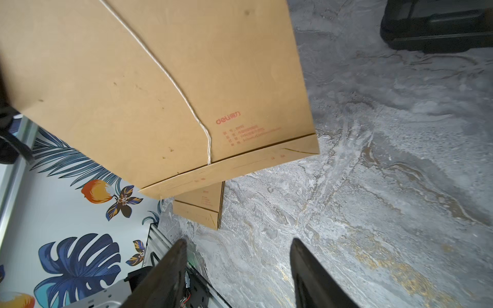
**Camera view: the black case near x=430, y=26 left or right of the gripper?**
right

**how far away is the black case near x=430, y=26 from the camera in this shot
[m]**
0.203 m

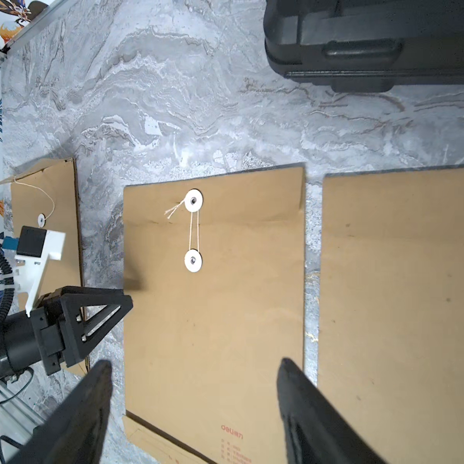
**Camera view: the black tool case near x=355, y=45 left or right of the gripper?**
right

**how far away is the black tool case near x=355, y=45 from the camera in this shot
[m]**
0.158 m

